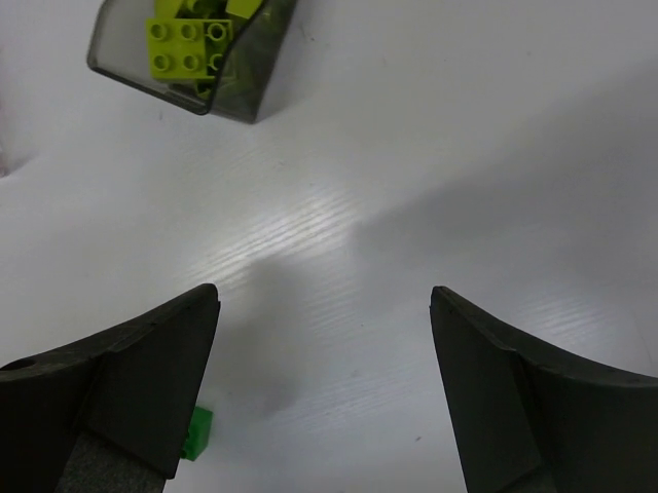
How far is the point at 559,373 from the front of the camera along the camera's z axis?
0.070 m

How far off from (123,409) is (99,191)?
26.8 cm

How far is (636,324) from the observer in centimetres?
23.7

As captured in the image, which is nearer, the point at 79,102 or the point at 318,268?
the point at 318,268

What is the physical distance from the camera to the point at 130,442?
8.8 centimetres

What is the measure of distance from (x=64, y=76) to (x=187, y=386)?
292 mm

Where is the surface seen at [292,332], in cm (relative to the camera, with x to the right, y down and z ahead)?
(-3.2, 6.3, 28.5)

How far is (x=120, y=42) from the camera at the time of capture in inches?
9.04

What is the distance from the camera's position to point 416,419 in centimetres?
27.4

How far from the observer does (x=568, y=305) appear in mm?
244

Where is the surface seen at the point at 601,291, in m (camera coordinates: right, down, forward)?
(0.158, 0.028, 0.238)

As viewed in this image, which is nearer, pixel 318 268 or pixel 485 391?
pixel 485 391

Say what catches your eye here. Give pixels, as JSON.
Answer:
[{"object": "green brick", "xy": [195, 430]}]

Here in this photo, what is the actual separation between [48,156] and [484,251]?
329mm

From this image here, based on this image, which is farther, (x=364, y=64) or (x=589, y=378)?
(x=364, y=64)

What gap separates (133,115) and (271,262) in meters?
0.148

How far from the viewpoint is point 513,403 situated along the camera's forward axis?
78 millimetres

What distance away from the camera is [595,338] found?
0.243m
